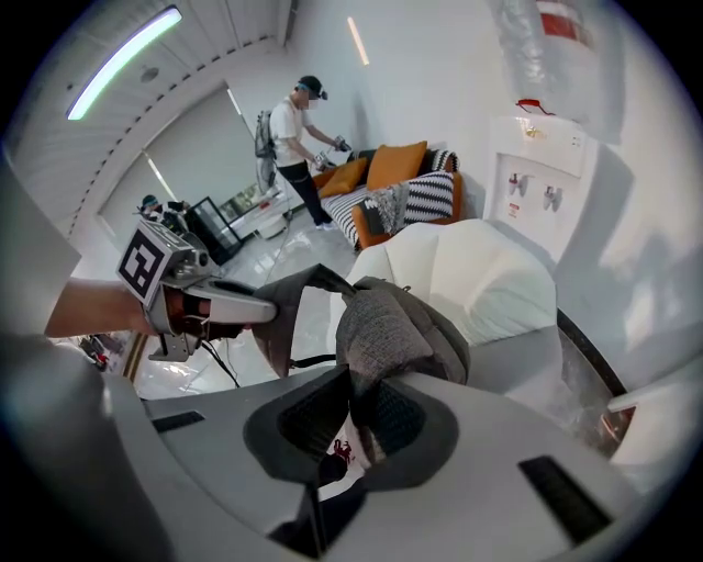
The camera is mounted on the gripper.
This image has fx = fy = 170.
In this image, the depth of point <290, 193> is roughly 241.8 cm.
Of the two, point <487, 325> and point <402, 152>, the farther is point <402, 152>.
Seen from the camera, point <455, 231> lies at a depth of 52.0 cm.
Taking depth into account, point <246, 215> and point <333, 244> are 185.8 cm apart.
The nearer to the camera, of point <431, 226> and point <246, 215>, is point <431, 226>.
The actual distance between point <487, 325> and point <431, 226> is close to 41.5 cm.
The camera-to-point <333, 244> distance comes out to 158.5 cm.
